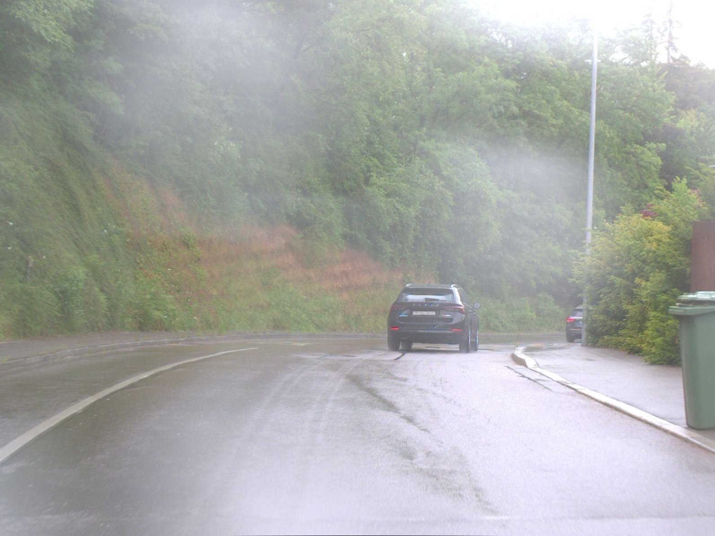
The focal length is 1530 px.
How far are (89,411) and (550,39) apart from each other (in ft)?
223

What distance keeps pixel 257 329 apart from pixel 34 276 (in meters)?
12.4

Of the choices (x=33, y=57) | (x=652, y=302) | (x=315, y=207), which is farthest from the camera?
(x=315, y=207)

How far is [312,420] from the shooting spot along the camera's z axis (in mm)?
13313

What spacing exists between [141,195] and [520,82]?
35448 mm

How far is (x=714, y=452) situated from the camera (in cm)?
1141

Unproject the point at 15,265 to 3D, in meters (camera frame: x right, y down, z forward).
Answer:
(-6.13, -0.04, 27.45)

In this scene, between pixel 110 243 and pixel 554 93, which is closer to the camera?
pixel 110 243

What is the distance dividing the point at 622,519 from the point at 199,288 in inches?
1284

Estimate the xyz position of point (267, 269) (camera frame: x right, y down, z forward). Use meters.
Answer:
(-2.83, 0.05, 48.29)

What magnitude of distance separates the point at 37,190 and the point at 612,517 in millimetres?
21046

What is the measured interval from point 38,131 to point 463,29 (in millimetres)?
37877

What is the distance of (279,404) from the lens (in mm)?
14717

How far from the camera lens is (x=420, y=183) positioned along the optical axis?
207 ft

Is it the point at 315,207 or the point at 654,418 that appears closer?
the point at 654,418

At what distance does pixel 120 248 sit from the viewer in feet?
115

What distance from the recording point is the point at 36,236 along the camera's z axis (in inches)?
1123

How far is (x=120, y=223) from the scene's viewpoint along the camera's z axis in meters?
33.9

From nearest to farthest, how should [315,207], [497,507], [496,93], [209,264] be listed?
1. [497,507]
2. [209,264]
3. [315,207]
4. [496,93]

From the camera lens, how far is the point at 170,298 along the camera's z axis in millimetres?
37290

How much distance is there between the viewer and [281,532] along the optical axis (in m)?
7.88

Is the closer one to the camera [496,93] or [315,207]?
[315,207]

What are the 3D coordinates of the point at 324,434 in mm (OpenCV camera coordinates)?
(-261, 1305, 12040)
